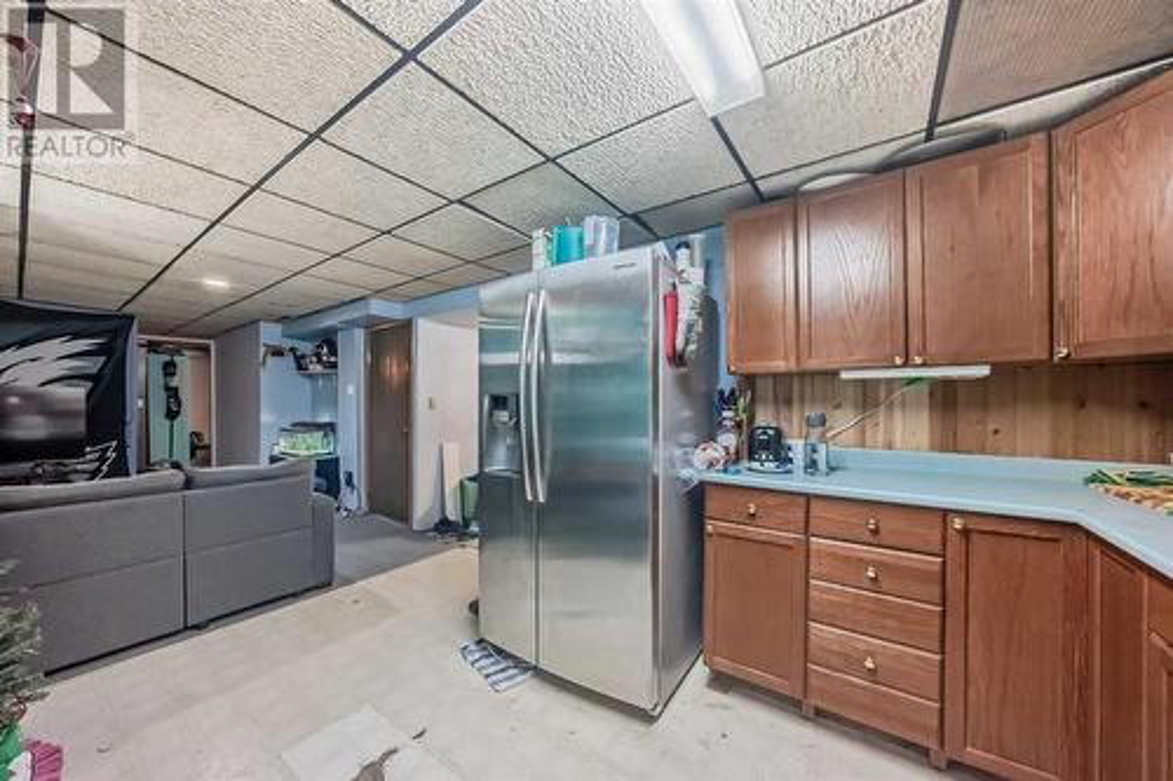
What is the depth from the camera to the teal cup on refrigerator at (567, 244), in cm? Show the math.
Edge pixels: (566, 224), (566, 263)
Real span across the view ≈ 17.8 cm
Span in the image = 263 - 224 = 39 px
Focal length ≈ 450 px
Distance = focal length × real span / span in the image = 450 × 17.8 / 39 = 205.4 cm
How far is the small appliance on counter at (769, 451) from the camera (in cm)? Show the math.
Edge pixels: (769, 425), (769, 471)
Real span across the view ≈ 22.1 cm
Span in the image = 471 - 425 = 46 px
Distance = focal length × real span / span in the image = 450 × 22.1 / 46 = 216.2 cm
